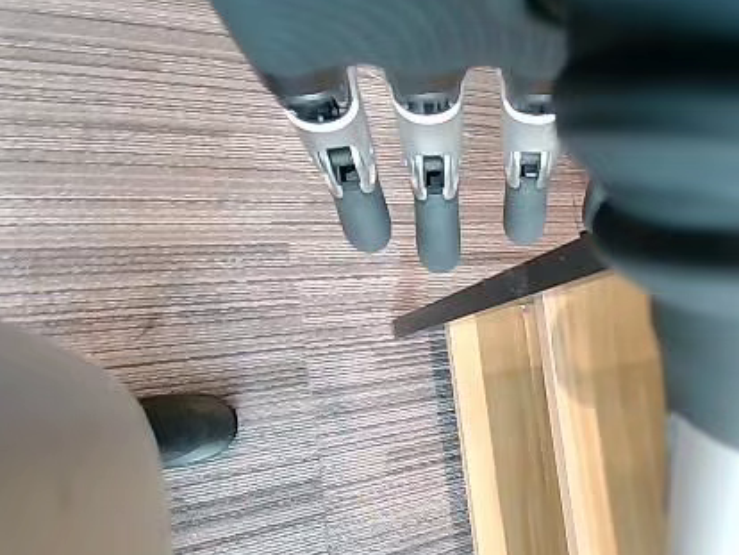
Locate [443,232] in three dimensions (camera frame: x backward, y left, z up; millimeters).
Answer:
(-180, -25, 15)

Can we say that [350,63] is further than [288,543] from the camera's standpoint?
No

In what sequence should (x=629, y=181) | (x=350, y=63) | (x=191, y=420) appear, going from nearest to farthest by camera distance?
(x=629, y=181) < (x=350, y=63) < (x=191, y=420)

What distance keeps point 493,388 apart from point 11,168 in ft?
1.560

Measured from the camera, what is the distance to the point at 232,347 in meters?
0.566

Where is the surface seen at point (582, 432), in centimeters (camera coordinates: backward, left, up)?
(-34.0, -14.3, -10.4)

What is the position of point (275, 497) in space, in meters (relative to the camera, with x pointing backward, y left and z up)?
(-0.551, 0.094, -0.223)

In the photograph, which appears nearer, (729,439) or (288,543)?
(729,439)

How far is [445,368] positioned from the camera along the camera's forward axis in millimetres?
627

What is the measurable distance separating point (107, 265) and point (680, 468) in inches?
22.08

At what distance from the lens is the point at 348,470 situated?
57.6cm

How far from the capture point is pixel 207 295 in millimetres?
569

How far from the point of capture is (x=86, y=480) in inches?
7.02

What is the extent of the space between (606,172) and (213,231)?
0.554 meters

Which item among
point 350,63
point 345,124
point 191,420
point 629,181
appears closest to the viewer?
point 629,181

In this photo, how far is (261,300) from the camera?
582 mm

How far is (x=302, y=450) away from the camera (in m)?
0.567

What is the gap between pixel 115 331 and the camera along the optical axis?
0.542 metres

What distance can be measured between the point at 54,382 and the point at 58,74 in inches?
18.60

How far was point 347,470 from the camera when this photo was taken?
0.575m

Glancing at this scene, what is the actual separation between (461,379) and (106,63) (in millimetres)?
450

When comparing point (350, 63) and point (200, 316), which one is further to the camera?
point (200, 316)

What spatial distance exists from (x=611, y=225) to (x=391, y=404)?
561mm
